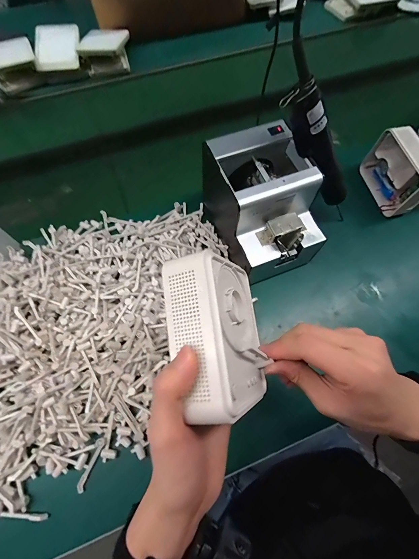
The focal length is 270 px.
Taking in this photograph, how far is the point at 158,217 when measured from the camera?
1.573 feet

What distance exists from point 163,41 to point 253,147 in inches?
27.31

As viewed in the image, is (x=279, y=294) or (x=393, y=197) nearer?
(x=279, y=294)

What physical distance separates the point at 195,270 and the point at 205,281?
0.01m

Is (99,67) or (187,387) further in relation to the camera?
(99,67)

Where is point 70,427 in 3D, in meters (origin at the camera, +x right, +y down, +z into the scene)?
(-0.182, 0.193, 0.351)

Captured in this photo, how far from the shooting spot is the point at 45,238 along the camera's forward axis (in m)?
0.45

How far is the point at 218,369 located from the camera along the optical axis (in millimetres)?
181

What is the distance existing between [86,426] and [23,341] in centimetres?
14.7

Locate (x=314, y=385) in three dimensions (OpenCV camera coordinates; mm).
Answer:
(89, 90, 229)

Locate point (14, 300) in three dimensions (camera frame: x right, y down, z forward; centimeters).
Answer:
(-29.7, 3.3, 40.9)

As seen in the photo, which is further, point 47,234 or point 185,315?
point 47,234

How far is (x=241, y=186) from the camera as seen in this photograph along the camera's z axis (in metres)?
0.43

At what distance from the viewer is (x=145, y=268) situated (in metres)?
0.43

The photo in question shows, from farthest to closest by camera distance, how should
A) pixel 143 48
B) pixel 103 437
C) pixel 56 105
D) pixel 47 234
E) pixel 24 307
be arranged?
pixel 143 48, pixel 56 105, pixel 47 234, pixel 24 307, pixel 103 437

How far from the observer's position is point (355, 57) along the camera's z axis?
801mm

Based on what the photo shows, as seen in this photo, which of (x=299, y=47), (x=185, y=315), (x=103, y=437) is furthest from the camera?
(x=103, y=437)

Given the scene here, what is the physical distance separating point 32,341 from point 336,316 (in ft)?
1.50

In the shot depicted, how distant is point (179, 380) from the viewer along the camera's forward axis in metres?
0.18

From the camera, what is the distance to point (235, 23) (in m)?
0.75

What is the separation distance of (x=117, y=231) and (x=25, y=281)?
16.3cm

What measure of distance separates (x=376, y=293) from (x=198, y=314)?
1.243 feet

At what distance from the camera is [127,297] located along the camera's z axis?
15.81 inches
